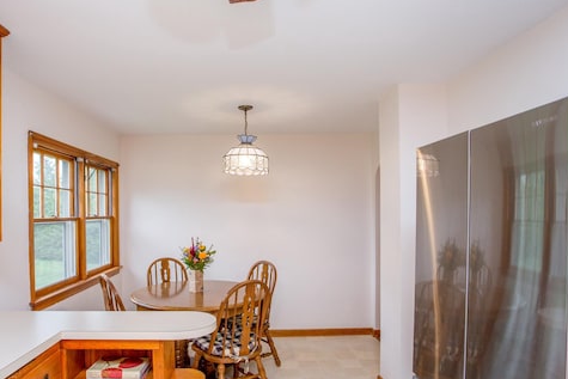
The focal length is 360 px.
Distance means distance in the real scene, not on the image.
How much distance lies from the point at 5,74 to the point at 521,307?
2898 mm

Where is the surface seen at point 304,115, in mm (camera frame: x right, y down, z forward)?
(182, -710, 3617)

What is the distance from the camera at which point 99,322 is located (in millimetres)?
1688

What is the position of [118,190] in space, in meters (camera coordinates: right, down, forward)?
(-1.98, 0.01, 4.17)

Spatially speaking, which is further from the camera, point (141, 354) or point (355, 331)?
point (355, 331)

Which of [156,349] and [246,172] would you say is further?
[246,172]

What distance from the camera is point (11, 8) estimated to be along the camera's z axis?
1.60 metres

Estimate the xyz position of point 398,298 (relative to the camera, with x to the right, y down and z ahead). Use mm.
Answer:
(852, 823, 2776)

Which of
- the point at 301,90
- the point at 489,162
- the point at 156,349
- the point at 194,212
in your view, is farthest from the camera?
the point at 194,212

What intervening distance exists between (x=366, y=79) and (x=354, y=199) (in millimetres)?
2066

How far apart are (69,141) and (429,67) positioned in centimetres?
286

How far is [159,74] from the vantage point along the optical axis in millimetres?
2432

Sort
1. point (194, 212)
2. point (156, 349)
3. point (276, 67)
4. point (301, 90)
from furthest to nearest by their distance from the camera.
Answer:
point (194, 212), point (301, 90), point (276, 67), point (156, 349)

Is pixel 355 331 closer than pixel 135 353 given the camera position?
No

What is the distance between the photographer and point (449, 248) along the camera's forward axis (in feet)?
5.14

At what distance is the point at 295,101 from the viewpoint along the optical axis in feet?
10.3

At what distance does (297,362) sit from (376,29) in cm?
300

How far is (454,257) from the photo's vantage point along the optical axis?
1.53m

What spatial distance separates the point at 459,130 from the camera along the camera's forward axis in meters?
2.70

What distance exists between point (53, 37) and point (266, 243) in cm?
310

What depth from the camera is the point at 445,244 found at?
1594 millimetres

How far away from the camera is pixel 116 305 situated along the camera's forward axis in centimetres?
248

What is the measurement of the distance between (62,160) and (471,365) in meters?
3.28
